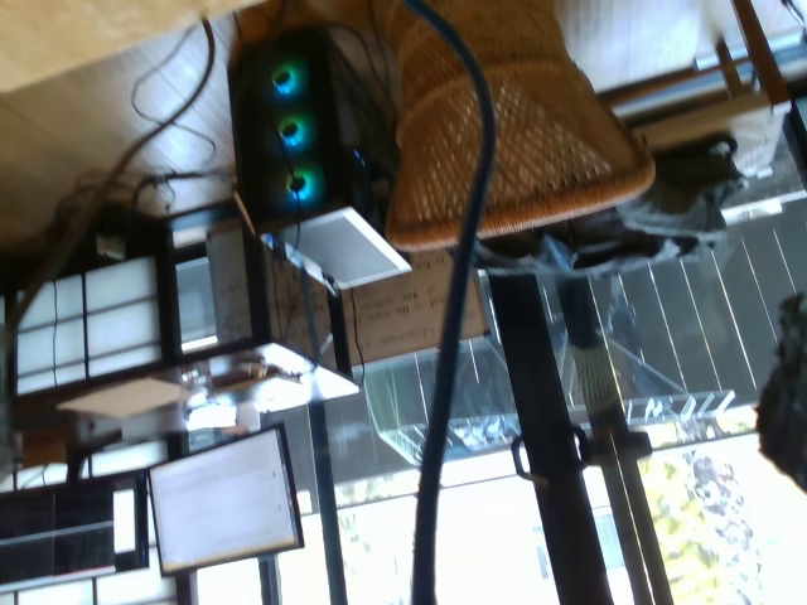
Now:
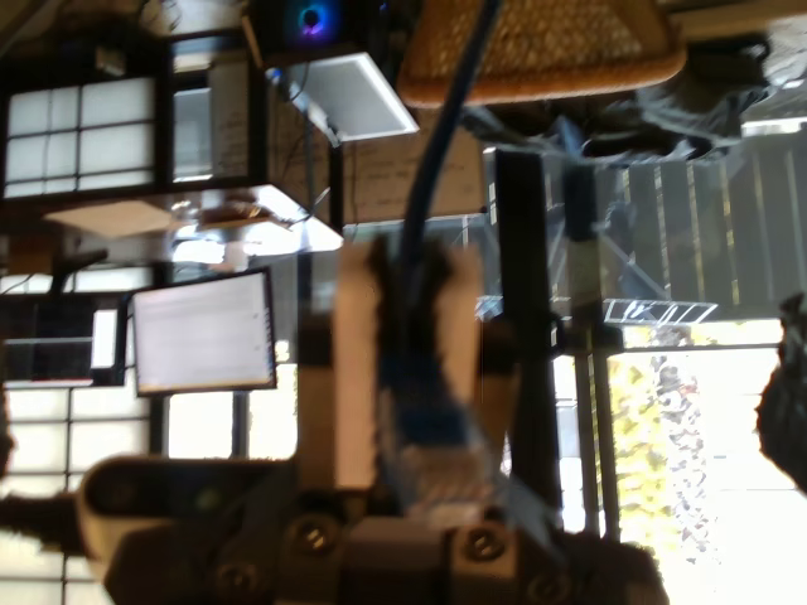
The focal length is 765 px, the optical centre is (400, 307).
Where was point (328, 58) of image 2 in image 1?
[317, 217]
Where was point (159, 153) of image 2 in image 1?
[164, 327]
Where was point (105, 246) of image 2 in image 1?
[118, 426]
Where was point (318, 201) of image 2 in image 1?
[323, 349]
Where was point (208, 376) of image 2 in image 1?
[232, 544]
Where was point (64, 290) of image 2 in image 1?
[82, 476]
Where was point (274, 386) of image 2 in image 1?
[301, 544]
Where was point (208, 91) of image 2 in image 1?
[207, 261]
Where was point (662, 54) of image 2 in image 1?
[632, 169]
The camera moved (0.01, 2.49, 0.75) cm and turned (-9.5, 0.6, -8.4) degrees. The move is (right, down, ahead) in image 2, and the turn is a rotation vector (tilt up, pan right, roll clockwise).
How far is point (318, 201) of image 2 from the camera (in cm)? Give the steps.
In image 1: (323, 349)
Lens distortion: small
Without the rotation = (323, 349) rotated by (9.5, -0.6, 8.4) degrees = (318, 210)
Disparity in y = 210 - 201 = 9 px, too small to triangulate
Depth by eye ≈ 225.0 cm
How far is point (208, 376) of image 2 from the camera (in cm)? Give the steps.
In image 1: (232, 544)
Lens distortion: small
Without the rotation = (232, 544) rotated by (9.5, -0.6, 8.4) degrees = (207, 385)
Disparity in y = 385 - 376 = 9 px, too small to triangulate
Depth by eye ≈ 211.8 cm
